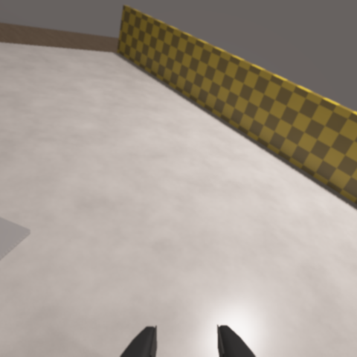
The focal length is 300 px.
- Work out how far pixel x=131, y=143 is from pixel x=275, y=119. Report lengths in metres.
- 0.352 metres.
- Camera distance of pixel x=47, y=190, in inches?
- 15.9 inches.
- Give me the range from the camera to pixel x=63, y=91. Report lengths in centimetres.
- 68.5 centimetres.
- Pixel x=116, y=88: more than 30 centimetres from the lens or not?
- Yes.
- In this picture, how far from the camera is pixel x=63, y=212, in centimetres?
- 37.9 centimetres.
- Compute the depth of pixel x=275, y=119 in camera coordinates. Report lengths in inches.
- 27.3 inches.
